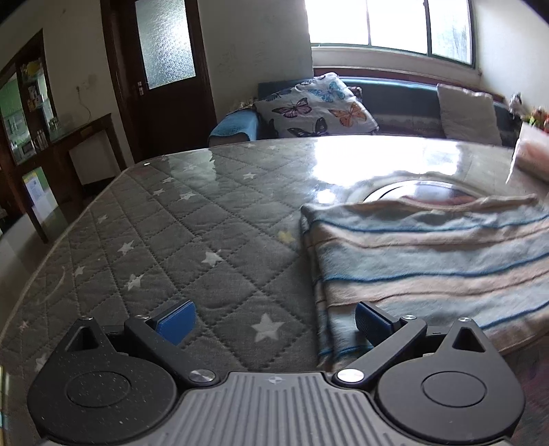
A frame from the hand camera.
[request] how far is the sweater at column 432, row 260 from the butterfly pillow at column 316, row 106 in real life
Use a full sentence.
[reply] The distance from the butterfly pillow at column 316, row 106 to the sweater at column 432, row 260 is 1387 millimeters.
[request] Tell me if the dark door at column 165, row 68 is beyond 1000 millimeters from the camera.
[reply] Yes
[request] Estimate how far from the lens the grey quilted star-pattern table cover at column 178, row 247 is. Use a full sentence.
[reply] From the viewpoint of this photo, the grey quilted star-pattern table cover at column 178, row 247 is 267 millimeters away.
